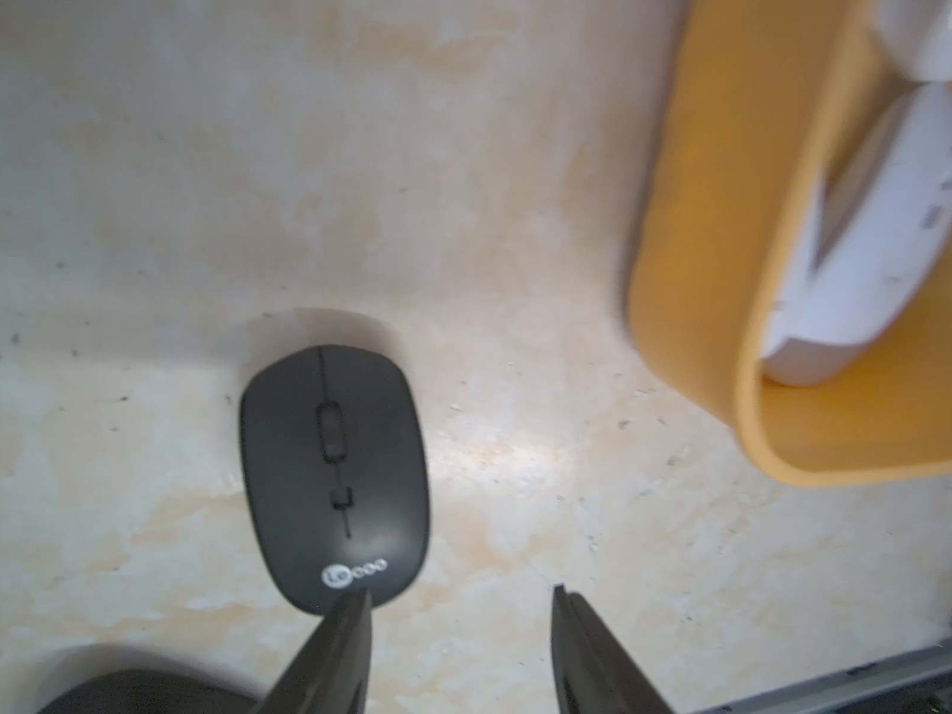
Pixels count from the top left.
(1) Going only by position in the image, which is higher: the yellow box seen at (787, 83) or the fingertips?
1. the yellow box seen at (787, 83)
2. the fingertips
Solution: 1
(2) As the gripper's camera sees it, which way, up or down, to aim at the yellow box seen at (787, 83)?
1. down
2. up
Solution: 2
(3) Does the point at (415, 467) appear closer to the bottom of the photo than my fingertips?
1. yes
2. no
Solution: 2
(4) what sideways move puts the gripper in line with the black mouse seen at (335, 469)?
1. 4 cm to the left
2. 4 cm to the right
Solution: 1
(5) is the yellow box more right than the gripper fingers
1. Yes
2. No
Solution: 1
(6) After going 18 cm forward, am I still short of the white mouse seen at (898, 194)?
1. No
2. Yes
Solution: 1
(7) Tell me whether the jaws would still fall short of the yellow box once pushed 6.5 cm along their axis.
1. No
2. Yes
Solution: 1
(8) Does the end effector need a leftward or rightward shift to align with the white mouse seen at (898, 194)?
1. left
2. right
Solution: 2
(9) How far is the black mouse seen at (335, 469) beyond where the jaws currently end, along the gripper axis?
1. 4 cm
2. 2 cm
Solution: 1
